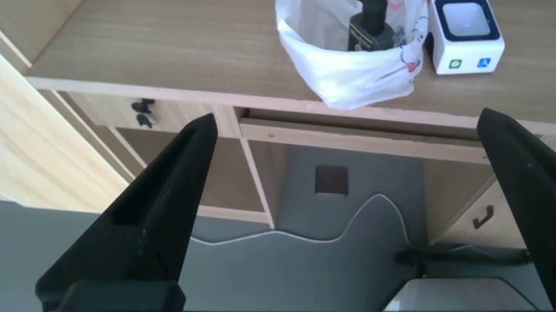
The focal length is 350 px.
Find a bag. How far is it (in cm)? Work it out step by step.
Pixel: (354, 79)
Endpoints: (278, 26), (427, 26)
Size in pixels = 427 − 278 = 149 px
Real size ≈ 20.5 cm
Depth = focal length × real size / size in pixels = 350 × 20.5 / 149 = 48.2 cm
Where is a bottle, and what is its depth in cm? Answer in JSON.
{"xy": [370, 31], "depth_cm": 44.9}
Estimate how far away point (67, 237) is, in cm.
113.3
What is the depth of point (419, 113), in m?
0.505
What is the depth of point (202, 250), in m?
1.093
